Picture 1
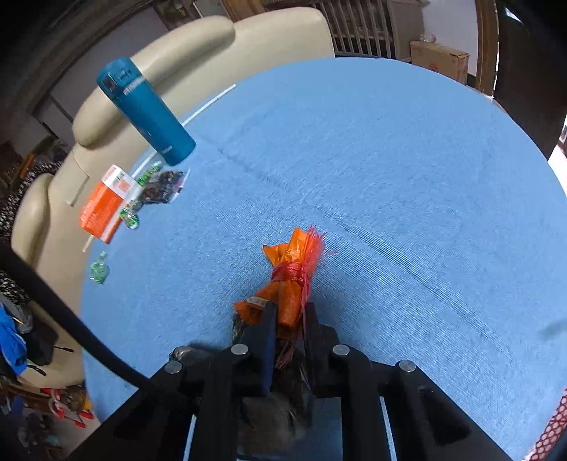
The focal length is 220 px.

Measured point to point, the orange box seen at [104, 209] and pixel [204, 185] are 21 centimetres apart.
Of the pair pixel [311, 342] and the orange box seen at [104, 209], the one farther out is the orange box seen at [104, 209].
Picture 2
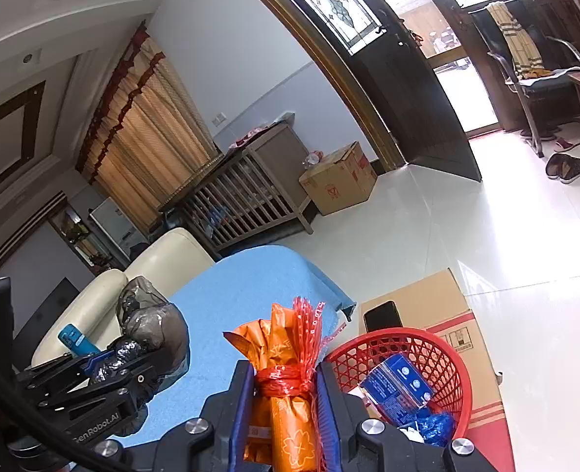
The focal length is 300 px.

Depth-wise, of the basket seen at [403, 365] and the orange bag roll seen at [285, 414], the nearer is the orange bag roll.
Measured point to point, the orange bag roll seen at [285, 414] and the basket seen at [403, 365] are 32 centimetres apart.
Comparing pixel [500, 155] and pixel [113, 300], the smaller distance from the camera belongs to pixel [113, 300].
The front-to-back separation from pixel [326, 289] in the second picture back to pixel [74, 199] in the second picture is 355 centimetres.
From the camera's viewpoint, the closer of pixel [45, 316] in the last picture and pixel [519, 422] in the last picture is pixel [519, 422] in the last picture.
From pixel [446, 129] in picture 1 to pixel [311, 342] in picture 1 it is 26 centimetres.
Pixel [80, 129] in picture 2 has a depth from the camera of 345 centimetres.
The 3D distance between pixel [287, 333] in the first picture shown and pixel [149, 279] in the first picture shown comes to 18 centimetres.
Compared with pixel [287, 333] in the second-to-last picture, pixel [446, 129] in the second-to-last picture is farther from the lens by 6 centimetres.
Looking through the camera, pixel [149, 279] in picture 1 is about 20 centimetres away.
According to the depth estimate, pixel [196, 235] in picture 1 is 20 centimetres from the camera.
